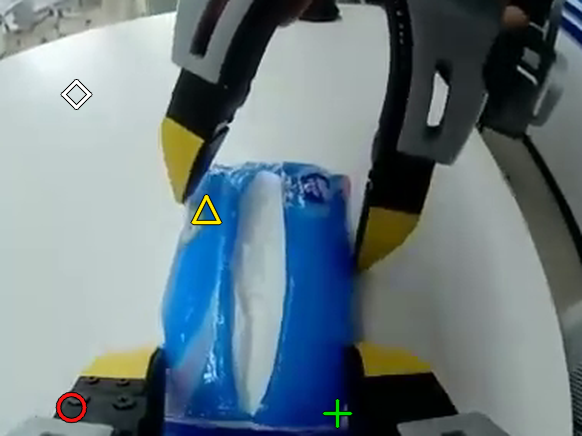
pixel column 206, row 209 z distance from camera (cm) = 14.8
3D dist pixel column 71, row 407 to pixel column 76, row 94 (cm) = 37.9
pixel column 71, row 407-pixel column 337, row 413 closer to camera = pixel column 71, row 407
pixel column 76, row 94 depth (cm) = 30.9
